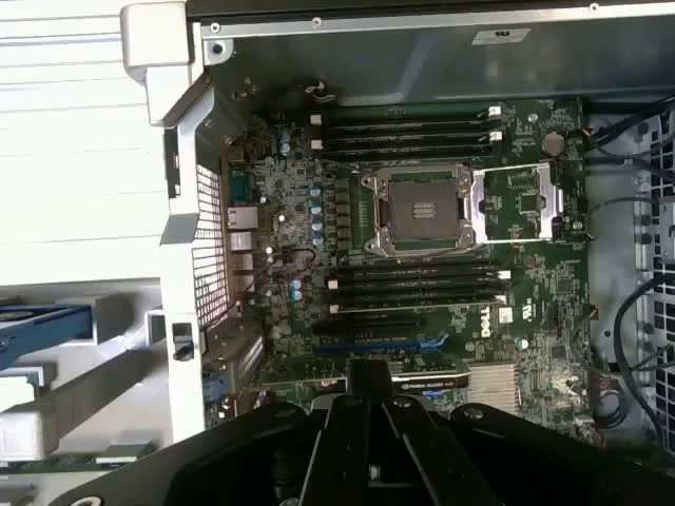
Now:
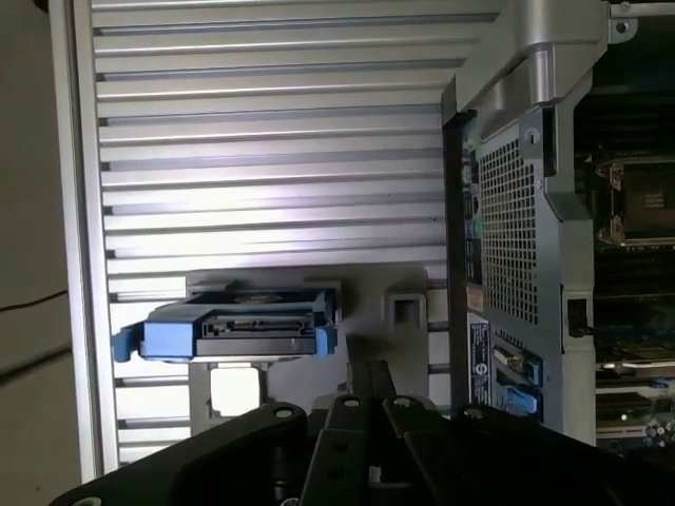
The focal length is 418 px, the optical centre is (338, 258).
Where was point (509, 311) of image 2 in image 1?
hidden
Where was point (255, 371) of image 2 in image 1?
[30, 387]
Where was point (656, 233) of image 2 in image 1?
[426, 244]
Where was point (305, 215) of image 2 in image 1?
[84, 231]
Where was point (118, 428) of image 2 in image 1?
out of view
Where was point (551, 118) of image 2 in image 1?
[176, 139]
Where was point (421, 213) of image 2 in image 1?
hidden
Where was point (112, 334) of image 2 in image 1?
out of view
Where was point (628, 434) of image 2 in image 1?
hidden
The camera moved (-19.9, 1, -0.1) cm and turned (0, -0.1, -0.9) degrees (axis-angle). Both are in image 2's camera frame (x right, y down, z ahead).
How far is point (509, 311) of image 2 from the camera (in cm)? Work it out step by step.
Same point in image 1: hidden, so can't triangulate
Depth ~ 27.4 cm
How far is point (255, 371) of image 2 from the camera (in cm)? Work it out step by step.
Same point in image 1: (30, 387)
Lens distortion: small
Corrected for the turn = (30, 387) rotated by (0, 0.1, 0.9) degrees = (29, 382)
Shift in x = 29 - 255 = -226 px
Pixels from centre = 29 - 338 = -309 px
Depth = (focal length * move right - pixels from centre * move ahead) / shift = (418 * (-19.9) - (-309) * (-0.1)) / (-226) = (-8318.2 - 30.9) / (-226) = -8349.1 / (-226) = 36.9 cm
